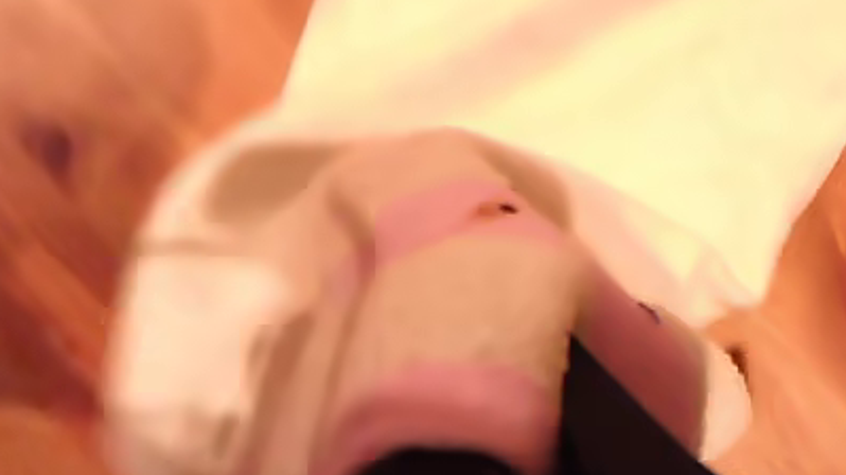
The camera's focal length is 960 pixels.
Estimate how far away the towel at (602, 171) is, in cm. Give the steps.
Real size: about 18.2 cm
Opposite edges: (302, 43), (778, 246)
Size in the image = sqrt((778 - 302)^2 + (246 - 43)^2) = 517 px
Depth = focal length * real size / size in the image = 960 * 18.2 / 517 = 33.8 cm
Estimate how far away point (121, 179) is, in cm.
33.6
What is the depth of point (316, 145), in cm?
33.9
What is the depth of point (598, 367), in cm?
11.7
